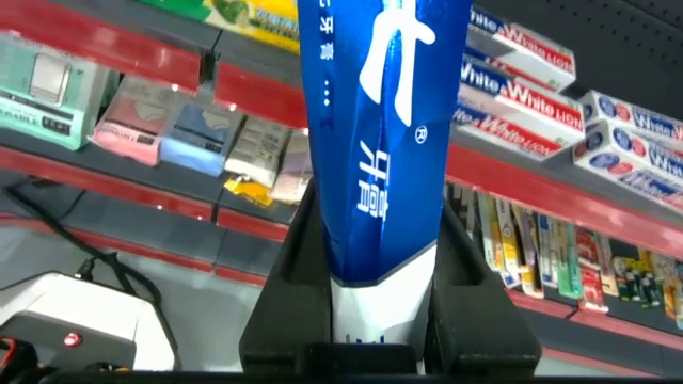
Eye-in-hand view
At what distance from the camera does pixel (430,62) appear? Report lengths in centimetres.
About 6 centimetres.
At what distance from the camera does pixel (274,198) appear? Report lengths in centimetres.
About 71 centimetres.
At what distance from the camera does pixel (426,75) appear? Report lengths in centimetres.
About 6 centimetres.
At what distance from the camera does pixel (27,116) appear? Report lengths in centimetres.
About 61 centimetres.
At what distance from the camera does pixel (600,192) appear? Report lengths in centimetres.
About 40 centimetres.
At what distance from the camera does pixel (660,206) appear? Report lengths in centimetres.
About 42 centimetres.
